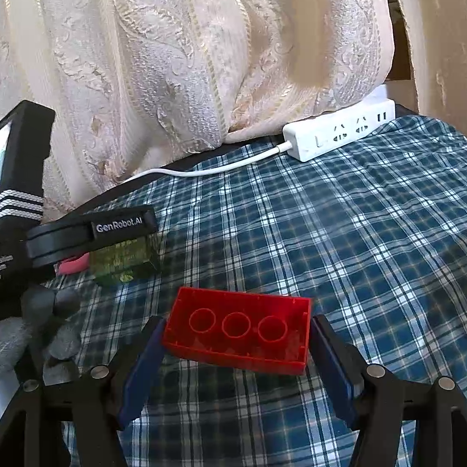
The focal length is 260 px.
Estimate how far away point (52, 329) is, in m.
0.114
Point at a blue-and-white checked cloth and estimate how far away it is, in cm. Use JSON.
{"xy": [384, 229], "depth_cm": 19.2}
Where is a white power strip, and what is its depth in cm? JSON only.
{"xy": [316, 136], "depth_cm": 28.2}
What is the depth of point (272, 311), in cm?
11.4
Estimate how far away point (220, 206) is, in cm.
28.4
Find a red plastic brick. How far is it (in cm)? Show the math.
Position in the image: (255, 332)
Endpoints: (233, 367), (239, 292)
Size in the image = √((239 − 233)² + (367 − 292)²) = 75 px
Physical size ≈ 3.3 cm
Distance from the camera = focal length × physical size / size in the image = 260 × 3.3 / 75 = 11.4 cm
